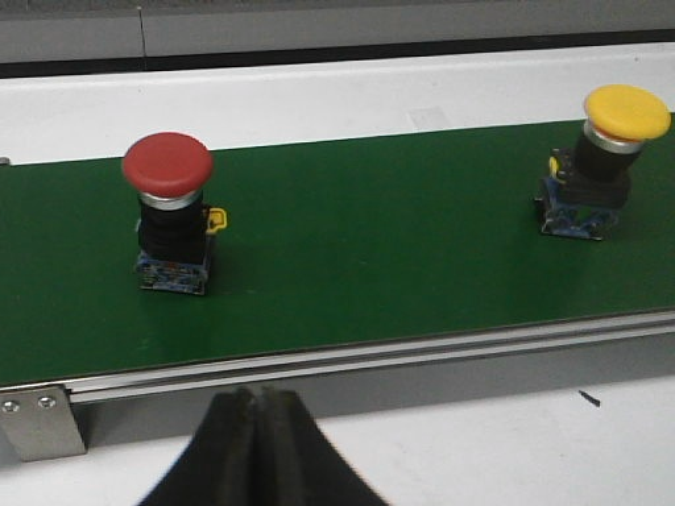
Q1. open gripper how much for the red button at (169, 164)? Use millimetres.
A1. It's about 39 mm across.

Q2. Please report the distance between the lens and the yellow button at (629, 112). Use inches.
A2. Estimated at 12.1 in.

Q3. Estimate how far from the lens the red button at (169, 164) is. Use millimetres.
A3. Maybe 281 mm.

